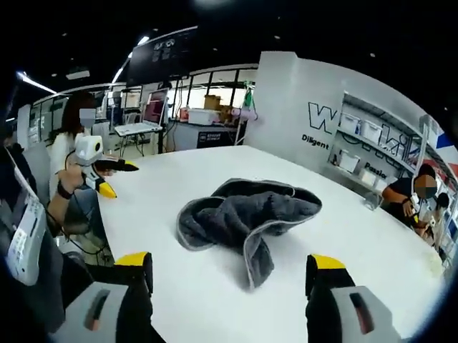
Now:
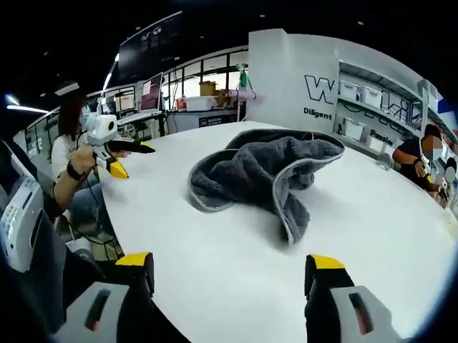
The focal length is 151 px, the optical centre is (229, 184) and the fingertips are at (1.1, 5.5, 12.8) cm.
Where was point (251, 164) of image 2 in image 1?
[231, 217]
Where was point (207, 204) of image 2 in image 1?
[191, 242]
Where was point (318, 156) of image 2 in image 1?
[292, 216]
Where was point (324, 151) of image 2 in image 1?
[300, 210]
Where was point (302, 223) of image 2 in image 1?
[265, 271]
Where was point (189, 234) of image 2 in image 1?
[173, 267]
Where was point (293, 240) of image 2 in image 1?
[254, 286]
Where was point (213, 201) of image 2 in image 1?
[196, 241]
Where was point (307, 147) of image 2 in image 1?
[284, 205]
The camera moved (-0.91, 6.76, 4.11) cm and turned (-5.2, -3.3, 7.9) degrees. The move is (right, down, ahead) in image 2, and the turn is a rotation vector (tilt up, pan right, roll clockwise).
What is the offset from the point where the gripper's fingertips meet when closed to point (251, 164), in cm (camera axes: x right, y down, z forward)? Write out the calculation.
In image 1: (231, 217)
Lens distortion: small
Corrected for the turn = (231, 217) rotated by (5.2, 3.3, -7.9) degrees = (243, 202)
Parallax in y = 202 − 164 = 38 px
Pixels from centre = 202 − 184 = 18 px
Depth = (focal length × move down − pixels from centre × move ahead) / parallax = (151 × 6.76 − 18 × 4.11) / 38 = (1020.76 − 73.98) / 38 = 946.78 / 38 = 24.9 cm
Right of the camera = (x − centre x) × depth / focal length = (251 − 229) × 24.9 / 151 = 3.6 cm
Down from the camera = (y − centre y) × depth / focal length = (164 − 184) × 24.9 / 151 = -3.3 cm
From the fingertips = (right, down, depth) − fingertips = (3.6, -3.3, 24.9) − (1.1, 5.5, 12.8) = (2.5, -8.8, 12.1) cm
Between the fingers? no
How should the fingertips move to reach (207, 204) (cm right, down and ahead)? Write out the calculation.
In image 1: (191, 242)
Lens distortion: too large to triangulate
Depth ≈ 25.6 cm
Right of the camera = (x − centre x) × depth / focal length = (207 − 229) × 25.6 / 151 = -3.7 cm
Down from the camera = (y − centre y) × depth / focal length = (204 − 184) × 25.6 / 151 = 3.4 cm
From the fingertips = (right, down, depth) − fingertips = (-3.7, 3.4, 25.6) − (1.1, 5.5, 12.8) = (-4.8, -2.1, 12.8) cm
Between the fingers? no
